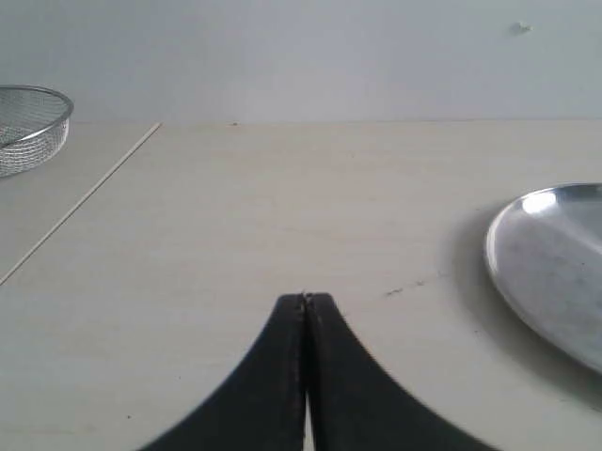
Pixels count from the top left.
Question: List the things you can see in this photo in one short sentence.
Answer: There is a wire mesh basket, a round silver tray, a pale tabletop and a dark gripper.

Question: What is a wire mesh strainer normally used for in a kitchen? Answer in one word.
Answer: Straining

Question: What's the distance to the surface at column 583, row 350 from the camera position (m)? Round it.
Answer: 0.32 m

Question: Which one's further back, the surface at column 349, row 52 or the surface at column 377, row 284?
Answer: The surface at column 349, row 52

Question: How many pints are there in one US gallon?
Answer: Eight pints

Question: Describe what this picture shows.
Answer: A robot gripper's dark, pointed fingers reach over a pale wooden table with a wire mesh basket on the left and a shiny metal tray on the right.

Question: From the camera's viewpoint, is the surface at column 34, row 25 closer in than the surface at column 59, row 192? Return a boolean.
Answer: False

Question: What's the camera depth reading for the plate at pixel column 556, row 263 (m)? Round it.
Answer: 0.40 m

